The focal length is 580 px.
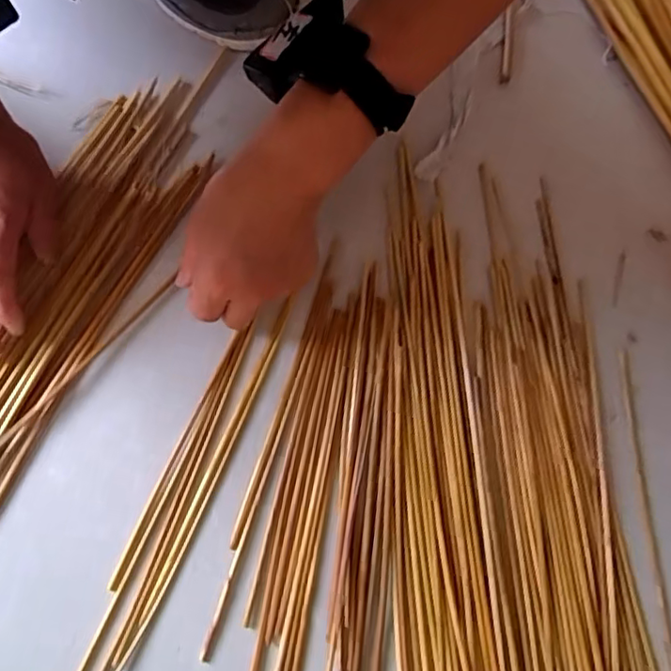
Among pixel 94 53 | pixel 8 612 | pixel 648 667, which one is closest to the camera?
pixel 8 612

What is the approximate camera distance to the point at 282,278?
34.4cm

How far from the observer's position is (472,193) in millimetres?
455

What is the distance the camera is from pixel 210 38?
449mm

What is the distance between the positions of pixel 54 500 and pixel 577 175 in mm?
456

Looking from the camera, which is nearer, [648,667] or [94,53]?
[648,667]

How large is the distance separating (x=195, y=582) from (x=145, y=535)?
43mm

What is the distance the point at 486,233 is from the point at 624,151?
0.148 m

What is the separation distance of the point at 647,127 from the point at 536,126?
0.093 m

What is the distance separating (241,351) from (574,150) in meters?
0.316

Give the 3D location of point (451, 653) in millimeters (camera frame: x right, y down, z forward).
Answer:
(67, 188, 387)

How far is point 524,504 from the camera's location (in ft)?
1.352

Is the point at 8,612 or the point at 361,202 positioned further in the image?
the point at 361,202

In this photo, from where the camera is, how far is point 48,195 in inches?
14.84

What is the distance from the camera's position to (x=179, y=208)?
41.6cm

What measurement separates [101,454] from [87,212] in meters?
0.172

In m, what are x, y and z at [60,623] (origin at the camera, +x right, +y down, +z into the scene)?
(-0.171, 0.173, 0.364)

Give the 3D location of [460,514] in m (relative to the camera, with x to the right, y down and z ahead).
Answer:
(0.077, 0.112, 0.403)

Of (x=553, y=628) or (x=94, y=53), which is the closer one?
(x=553, y=628)

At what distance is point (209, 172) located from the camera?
426mm

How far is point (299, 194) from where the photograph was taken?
32.7cm

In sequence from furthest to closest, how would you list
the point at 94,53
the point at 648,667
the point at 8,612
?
1. the point at 94,53
2. the point at 648,667
3. the point at 8,612

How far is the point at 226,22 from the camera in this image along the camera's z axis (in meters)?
0.438
